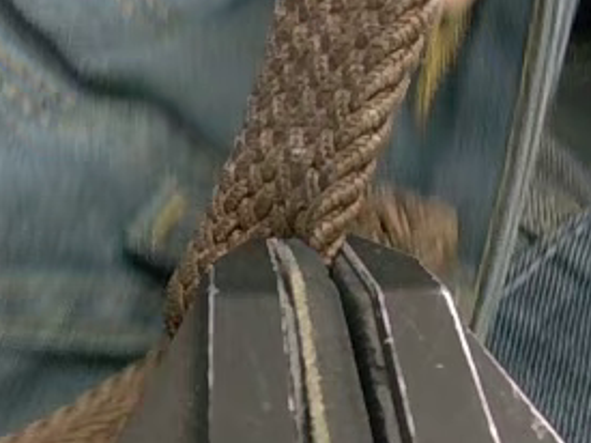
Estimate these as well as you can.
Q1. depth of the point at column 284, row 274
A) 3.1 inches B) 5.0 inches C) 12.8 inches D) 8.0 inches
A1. A)

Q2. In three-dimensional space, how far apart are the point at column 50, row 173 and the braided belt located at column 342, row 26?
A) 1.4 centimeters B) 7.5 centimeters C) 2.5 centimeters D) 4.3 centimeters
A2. B)

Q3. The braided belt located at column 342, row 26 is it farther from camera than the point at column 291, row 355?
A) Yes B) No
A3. A)

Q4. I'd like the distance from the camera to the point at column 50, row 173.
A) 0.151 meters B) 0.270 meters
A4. A)

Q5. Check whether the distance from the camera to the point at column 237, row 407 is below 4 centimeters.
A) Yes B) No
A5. B)

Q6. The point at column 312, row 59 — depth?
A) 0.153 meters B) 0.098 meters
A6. B)

